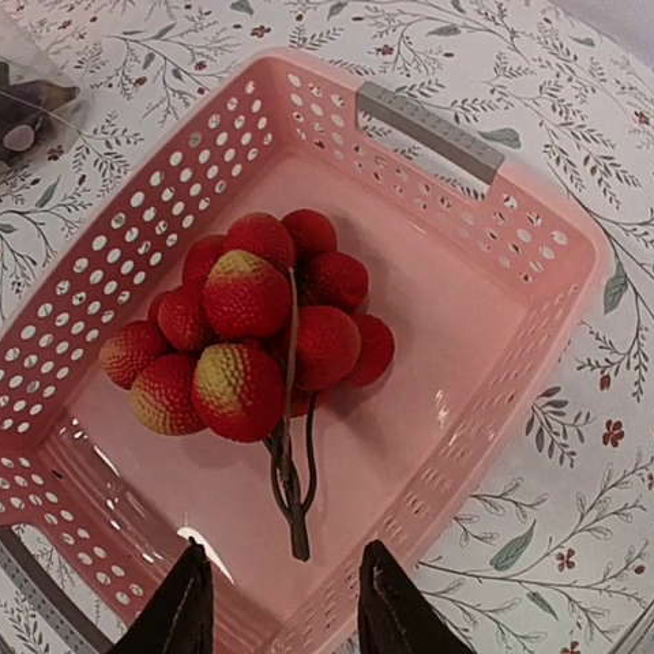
I need to line up with the pink slotted basket at x=483, y=285. How far sideways (centimeters)? A rough figure will do. Leave out the unit. Use signs: + is right.
Answer:
12
how much further forward from the jaw tips to the pink slotted basket at x=483, y=285
Measure in centimeters. A rough figure will do. Leave out the unit.
Answer:
18
